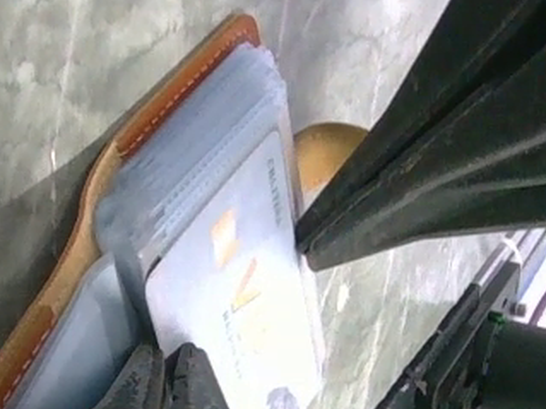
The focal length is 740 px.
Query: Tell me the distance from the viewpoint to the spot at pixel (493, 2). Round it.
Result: about 0.15 meters
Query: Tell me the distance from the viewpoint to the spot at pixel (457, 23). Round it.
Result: about 0.15 meters
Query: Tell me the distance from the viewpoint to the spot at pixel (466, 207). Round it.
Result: about 0.18 meters
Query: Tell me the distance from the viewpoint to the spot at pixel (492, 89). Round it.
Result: about 0.15 meters
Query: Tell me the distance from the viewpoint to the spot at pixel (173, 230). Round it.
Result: about 0.14 meters
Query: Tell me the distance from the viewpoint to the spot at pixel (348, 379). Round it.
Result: about 0.29 meters
